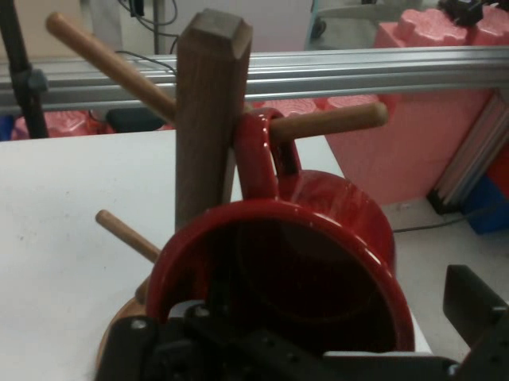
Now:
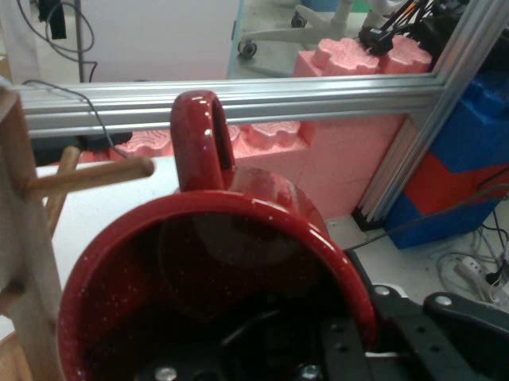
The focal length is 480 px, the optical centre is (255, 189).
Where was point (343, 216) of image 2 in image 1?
[417, 198]
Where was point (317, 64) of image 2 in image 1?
[400, 36]
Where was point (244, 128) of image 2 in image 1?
[320, 104]
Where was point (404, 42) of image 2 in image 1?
[494, 13]
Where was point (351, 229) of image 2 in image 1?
[426, 212]
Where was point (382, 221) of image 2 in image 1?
[460, 205]
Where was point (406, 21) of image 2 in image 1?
out of view
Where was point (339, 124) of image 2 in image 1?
[420, 99]
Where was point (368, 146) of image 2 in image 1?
[450, 124]
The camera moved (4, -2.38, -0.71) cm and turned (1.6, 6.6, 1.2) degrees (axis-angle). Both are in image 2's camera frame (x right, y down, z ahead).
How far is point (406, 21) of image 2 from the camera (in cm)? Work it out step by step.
Match in image 1: out of view, so can't triangulate
Estimated depth ≈ 119.0 cm
